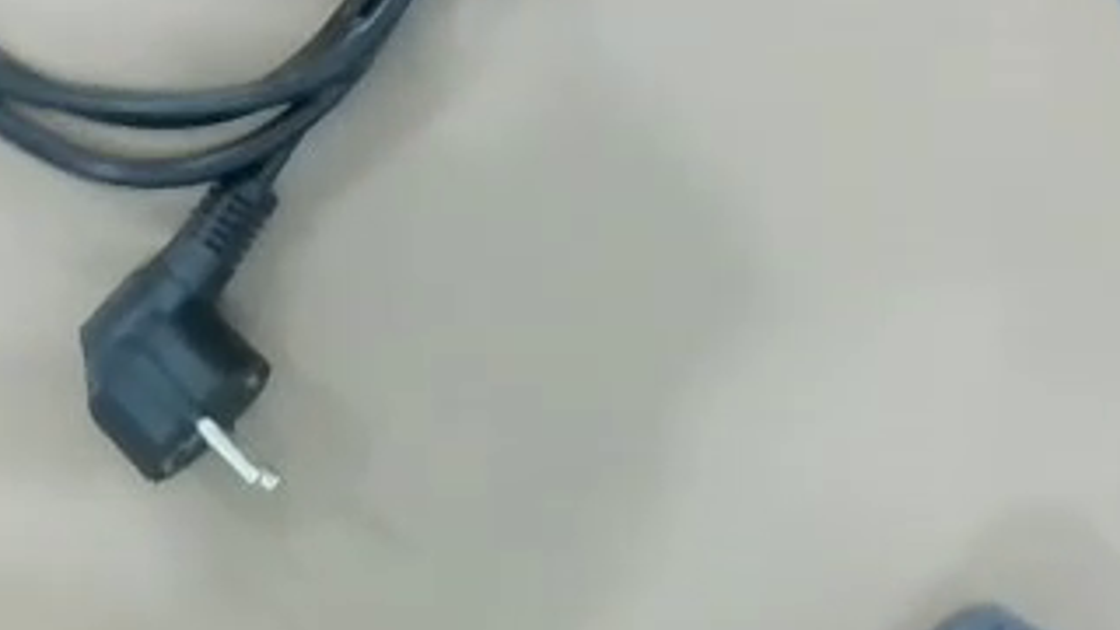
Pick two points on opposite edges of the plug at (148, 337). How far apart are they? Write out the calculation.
True size ≈ 3.5 cm
Opposite edges: (82, 338), (243, 336)
Apparent size = √((243 - 82)² + (338 - 336)²) = 161 px
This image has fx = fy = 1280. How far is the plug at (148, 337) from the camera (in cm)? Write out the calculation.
Depth = focal length × true size / apparent size = 1280 × 3.5 / 161 = 27.8 cm
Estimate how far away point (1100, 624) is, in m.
0.333
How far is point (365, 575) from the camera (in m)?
0.309
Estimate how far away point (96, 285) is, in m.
0.287
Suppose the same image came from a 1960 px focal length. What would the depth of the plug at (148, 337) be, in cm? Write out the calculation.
Depth = focal length × true size / apparent size = 1960 × 3.5 / 161 = 42.6 cm
